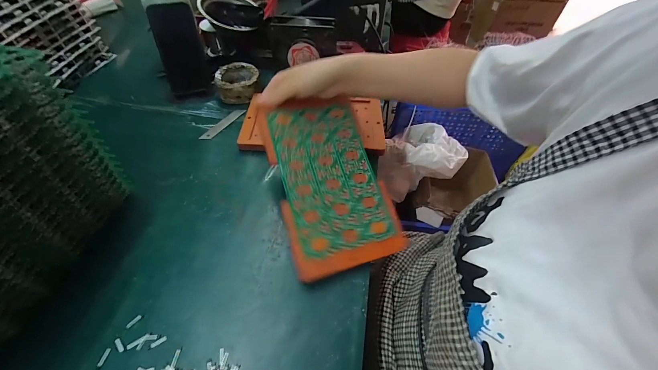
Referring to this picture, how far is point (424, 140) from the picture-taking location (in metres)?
1.030

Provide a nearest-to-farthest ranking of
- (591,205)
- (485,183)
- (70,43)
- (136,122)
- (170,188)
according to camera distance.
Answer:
1. (591,205)
2. (170,188)
3. (136,122)
4. (70,43)
5. (485,183)

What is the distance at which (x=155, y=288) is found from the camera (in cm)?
31.7

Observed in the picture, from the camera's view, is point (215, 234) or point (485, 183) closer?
point (215, 234)

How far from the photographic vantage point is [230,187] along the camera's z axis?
417mm

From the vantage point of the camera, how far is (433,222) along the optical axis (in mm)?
920

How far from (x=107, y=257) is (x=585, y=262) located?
1.504ft

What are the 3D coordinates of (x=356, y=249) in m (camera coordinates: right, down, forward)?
(0.033, 0.076, 0.335)

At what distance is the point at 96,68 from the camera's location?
0.585 meters

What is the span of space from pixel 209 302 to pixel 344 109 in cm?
29.9

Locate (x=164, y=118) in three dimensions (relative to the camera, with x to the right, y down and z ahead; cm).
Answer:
(-28.8, -11.5, 49.4)

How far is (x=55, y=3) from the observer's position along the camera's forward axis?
0.500 m

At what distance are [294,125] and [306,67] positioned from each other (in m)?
0.074

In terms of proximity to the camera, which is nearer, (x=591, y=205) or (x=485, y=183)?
(x=591, y=205)

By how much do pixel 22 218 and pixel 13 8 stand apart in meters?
0.404

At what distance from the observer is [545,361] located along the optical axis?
0.172 meters

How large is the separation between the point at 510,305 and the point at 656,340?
0.231 ft

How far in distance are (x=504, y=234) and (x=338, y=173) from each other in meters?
0.198

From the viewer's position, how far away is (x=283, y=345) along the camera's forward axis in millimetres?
291

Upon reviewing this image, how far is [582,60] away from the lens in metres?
0.228

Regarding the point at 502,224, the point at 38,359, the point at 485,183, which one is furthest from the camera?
the point at 485,183

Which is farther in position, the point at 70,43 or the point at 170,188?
the point at 70,43

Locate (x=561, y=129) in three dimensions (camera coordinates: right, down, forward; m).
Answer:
(0.197, -0.047, 0.240)
